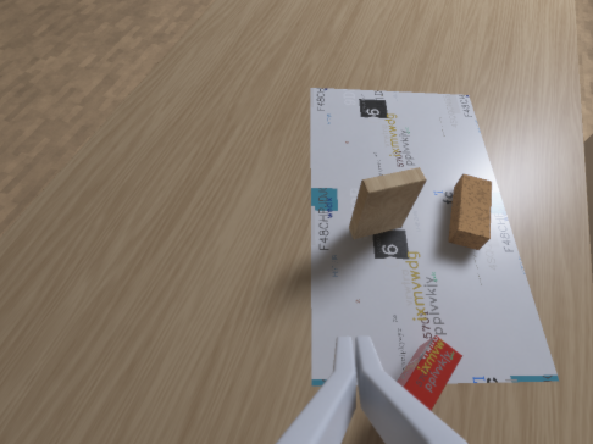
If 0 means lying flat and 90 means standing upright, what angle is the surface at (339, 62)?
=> 0°
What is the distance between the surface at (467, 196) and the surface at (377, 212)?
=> 126 millimetres
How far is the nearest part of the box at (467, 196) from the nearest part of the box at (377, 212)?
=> 57 millimetres
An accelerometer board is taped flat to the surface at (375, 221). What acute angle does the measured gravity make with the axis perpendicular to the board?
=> 90°
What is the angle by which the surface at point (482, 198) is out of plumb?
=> 90°
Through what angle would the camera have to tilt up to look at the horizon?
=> 61°
